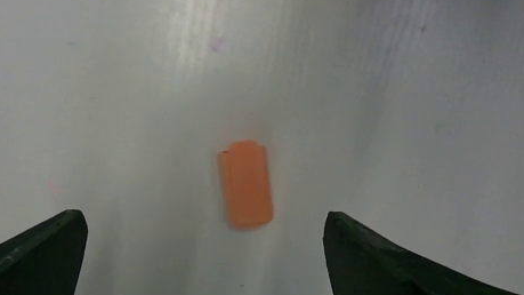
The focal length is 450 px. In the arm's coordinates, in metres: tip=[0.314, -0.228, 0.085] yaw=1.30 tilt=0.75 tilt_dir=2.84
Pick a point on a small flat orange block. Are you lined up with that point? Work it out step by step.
Small flat orange block: pixel (246, 185)
Going straight down, the gripper lands at: (204, 182)
Offset right in the image: about 0.020 m
Offset up in the image: about -0.001 m
Image right, in the arm's axes = (cos(yaw), sin(yaw)) = (cos(1.30), sin(1.30)) = (0.267, 0.964)
Image up, in the arm's axes = (-sin(yaw), cos(yaw)) = (-0.964, 0.267)
Move = offset right * image right + offset up * image up = 0.020 * (0.267, 0.964) + (-0.001) * (-0.964, 0.267) = (0.006, 0.019) m
Goal = tip + move = (0.314, -0.228) + (0.006, 0.019) = (0.320, -0.209) m
Distance to move = sqrt(0.006^2 + 0.019^2) = 0.01992 m
Lined up (within 0.02 m)? 0.01992 < 0.02, so yes
